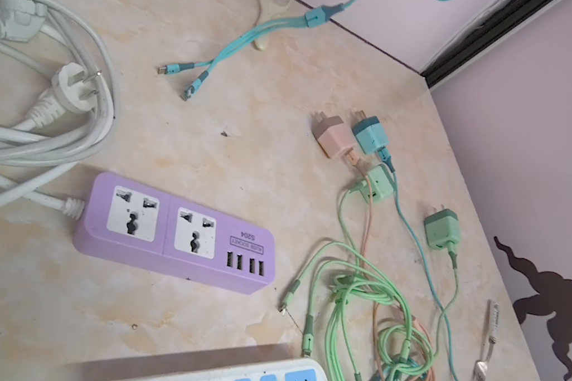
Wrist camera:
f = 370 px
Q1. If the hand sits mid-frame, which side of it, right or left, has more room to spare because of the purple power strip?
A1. right

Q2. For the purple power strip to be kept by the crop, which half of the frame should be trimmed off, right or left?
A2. right

